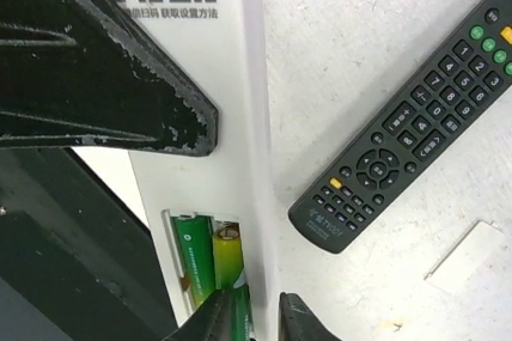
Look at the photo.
**What lateral direction should the gripper take to approach the green battery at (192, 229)?**
left

**in the frame, does the green battery sit left or right of the black remote?**
left

**quick depth q: does the green battery need to go farther from the cam or closer to the cam to get to the black remote?**
farther

**Direction in the image for moving the black remote to the green battery? Answer up or down.**
down

